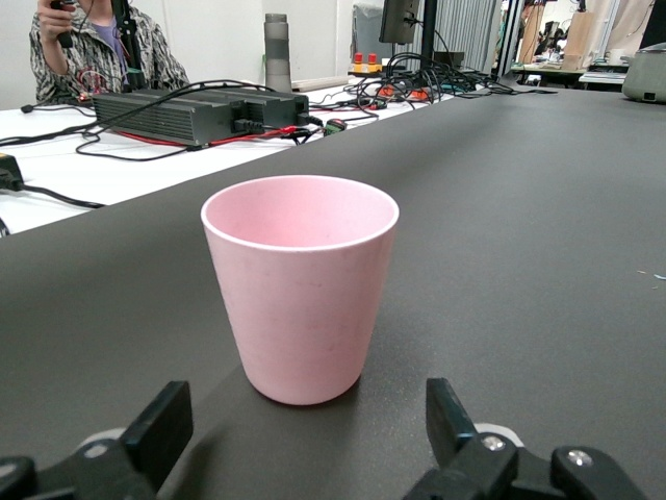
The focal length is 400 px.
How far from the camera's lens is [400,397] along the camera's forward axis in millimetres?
178

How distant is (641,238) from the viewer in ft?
1.087

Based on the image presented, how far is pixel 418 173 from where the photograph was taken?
0.486 m

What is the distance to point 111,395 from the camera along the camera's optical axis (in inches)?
6.89

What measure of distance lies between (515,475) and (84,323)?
22.0 cm

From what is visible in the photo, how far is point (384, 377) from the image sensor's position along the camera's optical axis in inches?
7.43

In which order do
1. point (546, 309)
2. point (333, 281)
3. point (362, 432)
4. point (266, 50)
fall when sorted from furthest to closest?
point (266, 50) → point (546, 309) → point (362, 432) → point (333, 281)

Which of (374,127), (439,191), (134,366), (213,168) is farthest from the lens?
(374,127)

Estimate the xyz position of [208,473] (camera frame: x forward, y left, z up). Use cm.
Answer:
(14.4, 4.6, -7.9)

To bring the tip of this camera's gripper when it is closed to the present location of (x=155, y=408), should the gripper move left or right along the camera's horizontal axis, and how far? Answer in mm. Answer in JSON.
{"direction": "left", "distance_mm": 48}

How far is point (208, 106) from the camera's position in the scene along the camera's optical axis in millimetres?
591

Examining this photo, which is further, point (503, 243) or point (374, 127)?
point (374, 127)

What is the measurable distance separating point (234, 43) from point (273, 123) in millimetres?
2307

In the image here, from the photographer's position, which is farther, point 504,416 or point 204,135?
point 204,135

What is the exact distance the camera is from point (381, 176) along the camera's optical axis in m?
0.475

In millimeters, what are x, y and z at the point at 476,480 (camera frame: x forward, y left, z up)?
(87, -31, -49)

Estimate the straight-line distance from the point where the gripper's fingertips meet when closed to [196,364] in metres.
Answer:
0.065

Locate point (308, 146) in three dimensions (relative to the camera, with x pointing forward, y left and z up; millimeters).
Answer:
(601, 42, 161)

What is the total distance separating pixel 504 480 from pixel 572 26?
136.66 inches

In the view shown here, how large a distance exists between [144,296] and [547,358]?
229mm

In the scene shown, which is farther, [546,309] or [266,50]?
[266,50]

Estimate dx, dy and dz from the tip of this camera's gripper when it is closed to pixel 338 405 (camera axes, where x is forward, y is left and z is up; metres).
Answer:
(0.009, -0.011, -0.003)

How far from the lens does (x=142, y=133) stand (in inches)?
25.14

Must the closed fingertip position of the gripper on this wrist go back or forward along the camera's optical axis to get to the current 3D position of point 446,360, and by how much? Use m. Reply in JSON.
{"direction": "forward", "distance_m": 0.034}

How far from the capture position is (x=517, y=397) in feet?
0.585

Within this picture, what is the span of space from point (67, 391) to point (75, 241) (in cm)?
17.3
